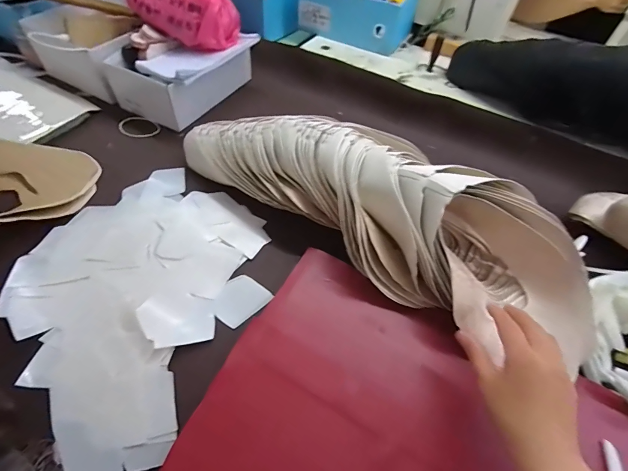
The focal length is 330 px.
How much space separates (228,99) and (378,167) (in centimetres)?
47.1

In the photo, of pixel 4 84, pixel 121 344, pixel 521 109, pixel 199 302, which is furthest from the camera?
pixel 4 84

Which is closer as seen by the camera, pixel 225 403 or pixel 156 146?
pixel 225 403

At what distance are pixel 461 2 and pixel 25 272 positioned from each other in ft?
3.054

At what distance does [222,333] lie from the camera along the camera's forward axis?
1.326 ft

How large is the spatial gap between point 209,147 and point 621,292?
0.593 meters

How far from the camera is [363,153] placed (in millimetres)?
428

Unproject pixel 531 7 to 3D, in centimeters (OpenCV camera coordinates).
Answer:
(57.5, -60.3, 87.4)

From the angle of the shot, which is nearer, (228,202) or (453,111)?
(228,202)

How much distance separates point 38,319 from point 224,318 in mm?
211

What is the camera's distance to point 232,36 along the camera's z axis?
0.650 metres

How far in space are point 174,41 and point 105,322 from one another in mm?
539

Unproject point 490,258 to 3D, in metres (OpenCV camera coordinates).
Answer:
(0.246, 0.032, 0.459)

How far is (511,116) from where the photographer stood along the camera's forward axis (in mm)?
615

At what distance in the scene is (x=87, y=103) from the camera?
2.198ft

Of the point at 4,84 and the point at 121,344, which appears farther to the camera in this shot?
the point at 4,84

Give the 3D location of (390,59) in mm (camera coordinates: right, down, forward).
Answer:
(165, -381, 716)

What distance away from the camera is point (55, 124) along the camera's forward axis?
0.607m

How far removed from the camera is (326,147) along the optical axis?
456mm

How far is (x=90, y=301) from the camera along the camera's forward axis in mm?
410

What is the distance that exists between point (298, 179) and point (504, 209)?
0.265 metres

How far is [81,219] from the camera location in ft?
1.610

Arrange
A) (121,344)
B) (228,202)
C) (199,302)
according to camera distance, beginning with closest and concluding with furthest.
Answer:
(121,344) < (199,302) < (228,202)
